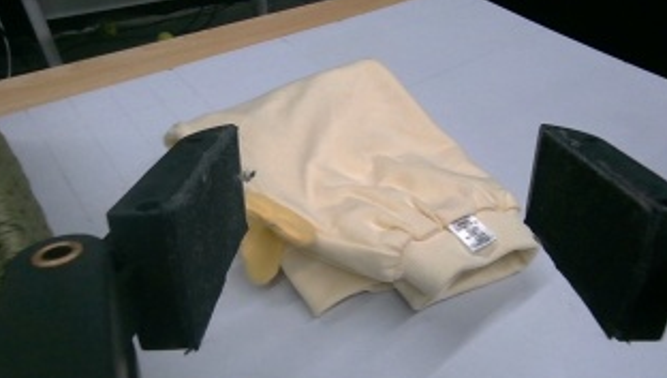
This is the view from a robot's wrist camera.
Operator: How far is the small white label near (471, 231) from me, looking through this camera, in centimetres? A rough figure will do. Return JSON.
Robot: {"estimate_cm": 25}
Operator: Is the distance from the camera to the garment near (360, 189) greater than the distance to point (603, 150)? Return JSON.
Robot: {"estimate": true}
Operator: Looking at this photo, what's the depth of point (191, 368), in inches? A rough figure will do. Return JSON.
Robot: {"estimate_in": 9}
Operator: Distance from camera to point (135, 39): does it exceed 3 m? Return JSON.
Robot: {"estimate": false}
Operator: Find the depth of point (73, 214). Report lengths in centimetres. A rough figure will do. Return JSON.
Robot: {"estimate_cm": 30}
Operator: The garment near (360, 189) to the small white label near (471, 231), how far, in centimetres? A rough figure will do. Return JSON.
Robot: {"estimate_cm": 7}
